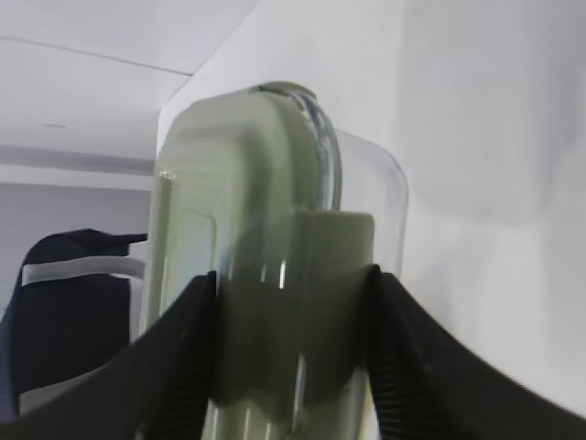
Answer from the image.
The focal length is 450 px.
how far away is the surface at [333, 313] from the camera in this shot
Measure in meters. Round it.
I'd say 0.11 m.
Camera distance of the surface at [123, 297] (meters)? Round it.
The depth is 0.47 m.
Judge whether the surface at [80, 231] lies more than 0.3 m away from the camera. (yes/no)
yes
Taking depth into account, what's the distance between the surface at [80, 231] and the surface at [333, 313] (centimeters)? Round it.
It's about 43 cm.
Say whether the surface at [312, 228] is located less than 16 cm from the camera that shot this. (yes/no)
yes
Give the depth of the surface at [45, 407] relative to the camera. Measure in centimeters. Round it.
The surface at [45, 407] sits about 6 cm away.
